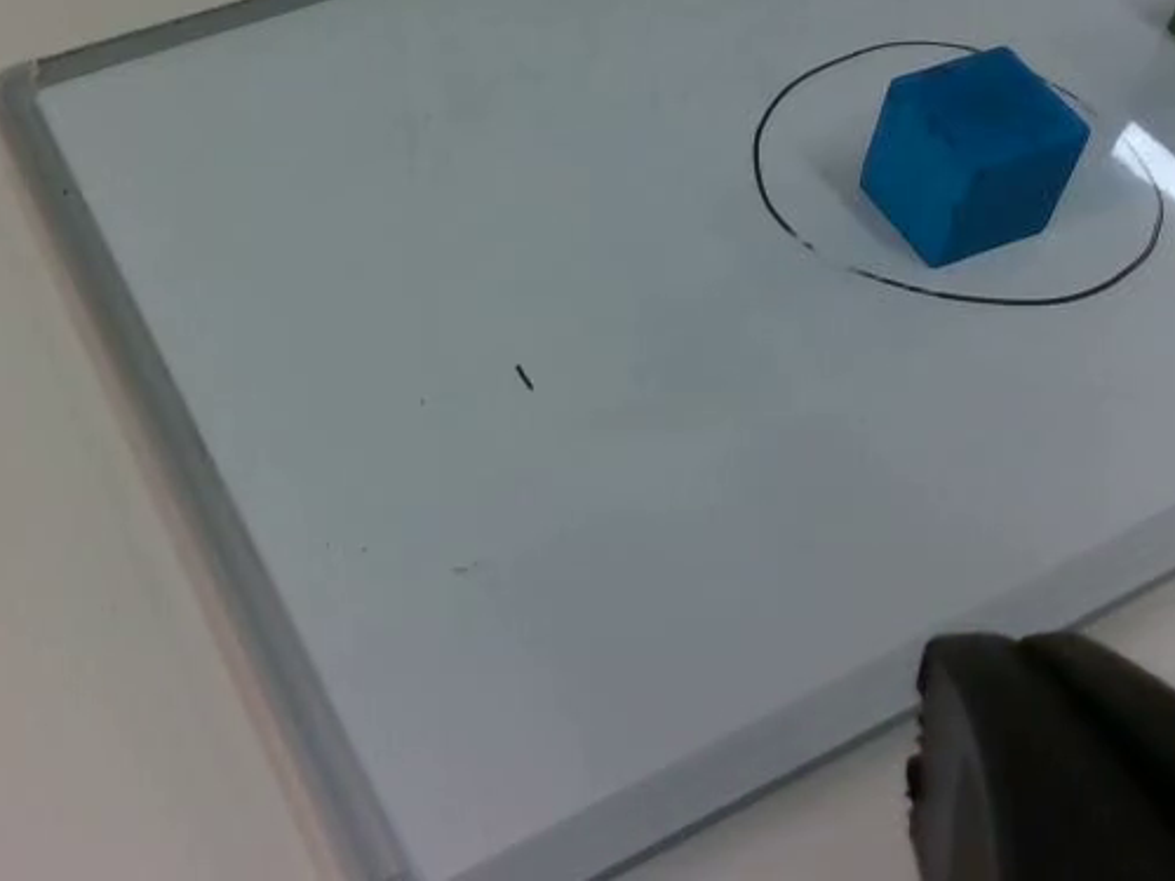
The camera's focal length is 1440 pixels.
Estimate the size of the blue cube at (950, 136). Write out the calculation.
Physical size ≈ 7.8 cm
Edge pixels: (894, 80), (1042, 228)
Apparent size = √((1042 − 894)² + (228 − 80)²) = 209 px
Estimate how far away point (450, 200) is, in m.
0.544
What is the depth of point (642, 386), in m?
0.483
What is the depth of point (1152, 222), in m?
0.531
